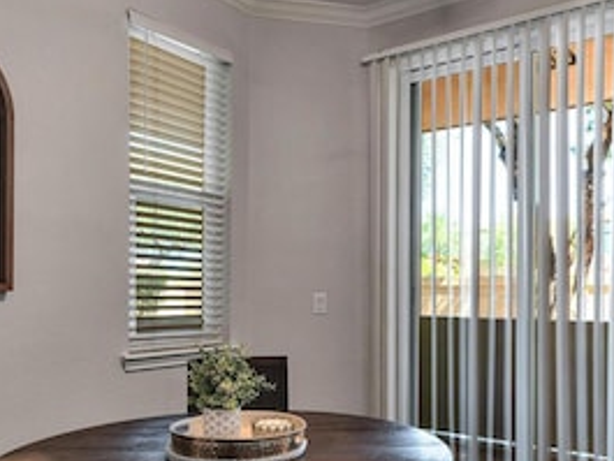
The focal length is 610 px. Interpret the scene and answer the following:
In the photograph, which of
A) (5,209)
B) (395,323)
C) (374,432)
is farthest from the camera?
(395,323)

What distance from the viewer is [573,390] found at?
8.12 ft

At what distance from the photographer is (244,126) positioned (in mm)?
3254

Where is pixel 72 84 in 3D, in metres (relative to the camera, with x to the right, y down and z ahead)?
(-0.87, -0.54, 2.57)

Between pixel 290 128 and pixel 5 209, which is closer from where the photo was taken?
pixel 5 209

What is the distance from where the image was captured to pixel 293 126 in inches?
130

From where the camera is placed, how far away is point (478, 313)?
2772 millimetres

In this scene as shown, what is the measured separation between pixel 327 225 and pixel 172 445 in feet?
5.95

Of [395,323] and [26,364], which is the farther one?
[395,323]

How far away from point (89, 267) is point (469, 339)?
1.68m

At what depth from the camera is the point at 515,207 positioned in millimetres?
2699

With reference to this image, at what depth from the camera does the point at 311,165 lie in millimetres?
3280

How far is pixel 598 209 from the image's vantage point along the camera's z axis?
8.02ft

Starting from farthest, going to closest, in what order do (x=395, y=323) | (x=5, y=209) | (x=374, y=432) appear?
(x=395, y=323) → (x=5, y=209) → (x=374, y=432)

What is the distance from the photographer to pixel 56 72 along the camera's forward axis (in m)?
2.52

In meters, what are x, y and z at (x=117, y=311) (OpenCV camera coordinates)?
(-0.77, 0.35, 2.63)

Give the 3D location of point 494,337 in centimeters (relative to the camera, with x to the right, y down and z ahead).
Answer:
(88, 50, 271)

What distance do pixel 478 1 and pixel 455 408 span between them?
77.2 inches

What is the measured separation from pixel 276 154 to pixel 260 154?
8 cm

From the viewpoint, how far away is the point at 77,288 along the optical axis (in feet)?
8.23

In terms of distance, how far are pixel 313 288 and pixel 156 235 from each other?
84cm

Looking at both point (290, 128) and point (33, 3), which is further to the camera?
point (290, 128)

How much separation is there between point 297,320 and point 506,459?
125 centimetres
